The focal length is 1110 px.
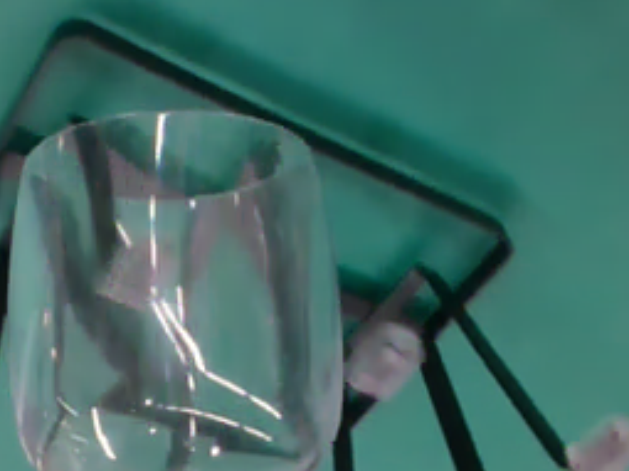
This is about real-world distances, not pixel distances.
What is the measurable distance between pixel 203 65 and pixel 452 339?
176 millimetres

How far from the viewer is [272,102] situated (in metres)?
0.412

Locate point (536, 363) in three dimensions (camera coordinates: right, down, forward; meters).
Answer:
(0.100, 0.058, 0.517)

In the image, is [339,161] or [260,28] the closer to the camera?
[260,28]

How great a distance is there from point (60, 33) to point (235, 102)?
68mm

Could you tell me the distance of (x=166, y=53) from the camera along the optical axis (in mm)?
393

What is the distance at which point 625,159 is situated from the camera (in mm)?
459

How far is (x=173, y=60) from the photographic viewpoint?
0.395m

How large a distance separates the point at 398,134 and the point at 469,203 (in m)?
0.047

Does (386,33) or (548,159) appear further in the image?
(548,159)

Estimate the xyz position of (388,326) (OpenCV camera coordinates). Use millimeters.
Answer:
(31, 38, 472)

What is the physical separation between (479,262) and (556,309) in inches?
1.98

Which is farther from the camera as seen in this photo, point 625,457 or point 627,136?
point 625,457

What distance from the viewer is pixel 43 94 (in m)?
0.390

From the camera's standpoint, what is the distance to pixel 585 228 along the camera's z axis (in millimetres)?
476

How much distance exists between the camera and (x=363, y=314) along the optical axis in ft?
1.563

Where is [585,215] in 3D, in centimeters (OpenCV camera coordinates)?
(11.0, -0.8, 47.2)

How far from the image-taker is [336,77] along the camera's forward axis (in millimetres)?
412

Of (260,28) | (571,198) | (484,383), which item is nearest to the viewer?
(260,28)

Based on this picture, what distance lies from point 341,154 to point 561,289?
12.9cm

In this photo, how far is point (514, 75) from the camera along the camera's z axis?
0.426 metres

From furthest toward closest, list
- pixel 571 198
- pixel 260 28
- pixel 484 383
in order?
pixel 484 383 > pixel 571 198 > pixel 260 28

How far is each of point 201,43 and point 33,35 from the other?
5.9 centimetres
